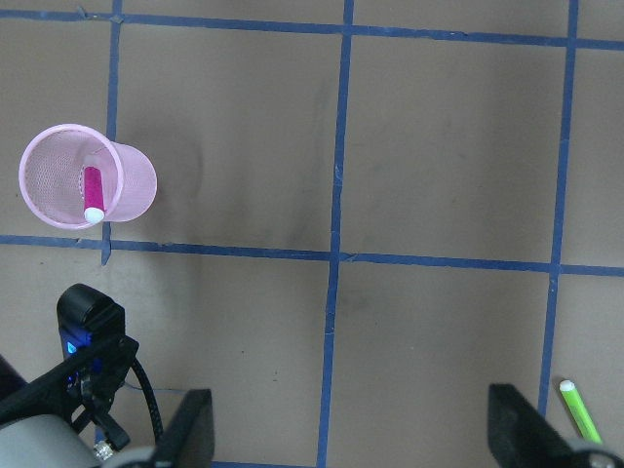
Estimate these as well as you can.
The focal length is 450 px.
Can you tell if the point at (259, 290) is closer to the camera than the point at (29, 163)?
no
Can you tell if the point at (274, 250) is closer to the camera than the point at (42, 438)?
no
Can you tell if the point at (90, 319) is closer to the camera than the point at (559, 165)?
yes
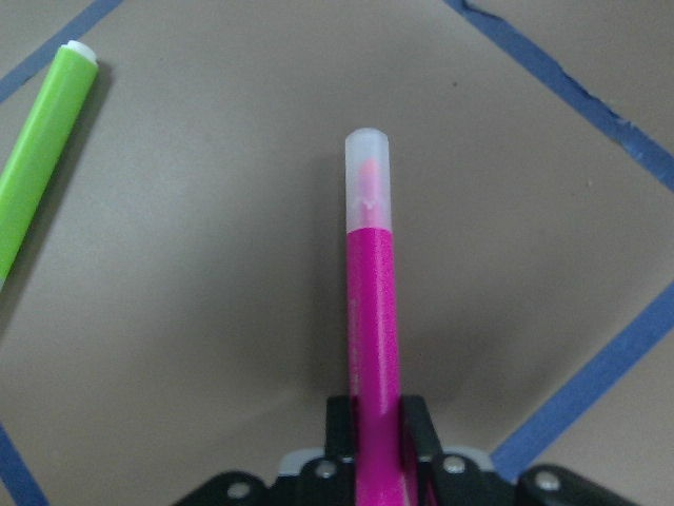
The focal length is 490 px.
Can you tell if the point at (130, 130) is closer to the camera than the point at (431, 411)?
no
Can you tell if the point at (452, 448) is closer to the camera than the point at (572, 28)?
yes
